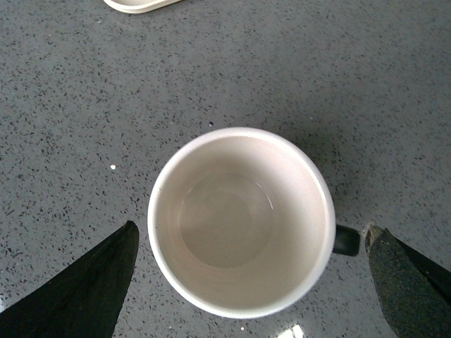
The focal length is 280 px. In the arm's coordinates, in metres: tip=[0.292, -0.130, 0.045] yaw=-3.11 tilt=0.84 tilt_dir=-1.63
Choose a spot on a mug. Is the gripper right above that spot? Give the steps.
Mug: at (244, 234)
Going straight down, the gripper lands at: (217, 248)
Offset right in the image ≈ 0.021 m
Offset up in the image ≈ 0.011 m
Image right, in the arm's axes = (cos(yaw), sin(yaw)) = (cos(-3.11), sin(-3.11)) = (-1.000, -0.032)
Image up, in the arm's axes = (-sin(yaw), cos(yaw)) = (0.032, -1.000)
Move = offset right × image right + offset up × image up = 0.021 × (-1.000, -0.032) + 0.011 × (0.032, -1.000) = (-0.021, -0.012) m
New position = tip + move = (0.292, -0.130) + (-0.021, -0.012) = (0.271, -0.142) m
Distance to move = √((-0.021)² + (-0.012)²) = 0.024 m
Lined up (within 0.02 m)? 0.024 ≥ 0.02, so no
